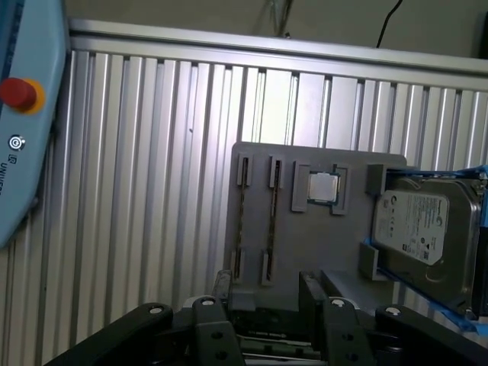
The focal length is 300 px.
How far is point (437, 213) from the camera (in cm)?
24.5
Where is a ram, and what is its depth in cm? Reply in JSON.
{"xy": [241, 222], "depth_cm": 34.9}
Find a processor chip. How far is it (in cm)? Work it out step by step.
Pixel: (322, 187)
Edges: (323, 172), (323, 203)
Apparent span = 203 - 172 = 31 px
Physical span ~ 3.5 cm
Distance = focal length * physical span / apparent span = 300 * 3.5 / 31 = 33.9 cm
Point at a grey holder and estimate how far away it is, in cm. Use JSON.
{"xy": [320, 244], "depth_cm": 35.5}
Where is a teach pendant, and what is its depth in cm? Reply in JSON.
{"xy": [23, 114], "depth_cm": 30.9}
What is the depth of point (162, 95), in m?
0.351
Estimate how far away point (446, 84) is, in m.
0.356
